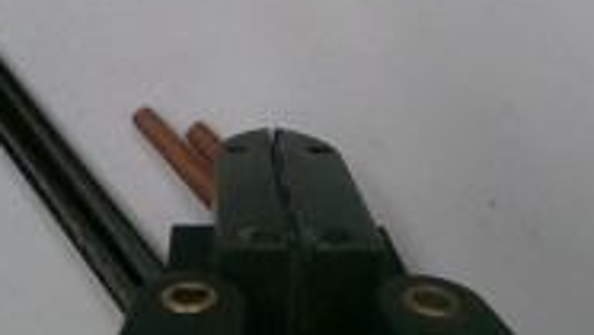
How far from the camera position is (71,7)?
5.48 inches

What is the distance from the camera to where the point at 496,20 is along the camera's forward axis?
0.14 m

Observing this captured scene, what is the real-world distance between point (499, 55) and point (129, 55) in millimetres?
71

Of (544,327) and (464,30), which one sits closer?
(544,327)

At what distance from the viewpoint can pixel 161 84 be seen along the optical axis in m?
0.13

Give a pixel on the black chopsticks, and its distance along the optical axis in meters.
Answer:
(4, 113), 0.126 meters

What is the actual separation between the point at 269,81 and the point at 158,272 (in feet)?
0.14

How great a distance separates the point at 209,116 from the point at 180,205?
18 mm

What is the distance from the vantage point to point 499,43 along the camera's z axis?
137mm

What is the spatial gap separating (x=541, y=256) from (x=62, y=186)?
8.3 centimetres

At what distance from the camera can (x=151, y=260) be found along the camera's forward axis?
117 millimetres

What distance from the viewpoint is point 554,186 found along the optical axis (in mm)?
126

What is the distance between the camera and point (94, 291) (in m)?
0.12

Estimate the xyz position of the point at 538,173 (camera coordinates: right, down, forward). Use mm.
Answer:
(41, 1, 127)

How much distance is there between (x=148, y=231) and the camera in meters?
0.12

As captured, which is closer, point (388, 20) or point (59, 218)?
point (59, 218)

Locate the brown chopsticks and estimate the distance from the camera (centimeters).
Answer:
(174, 151), 12.6 centimeters

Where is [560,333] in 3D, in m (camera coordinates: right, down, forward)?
(0.041, 0.026, 0.117)
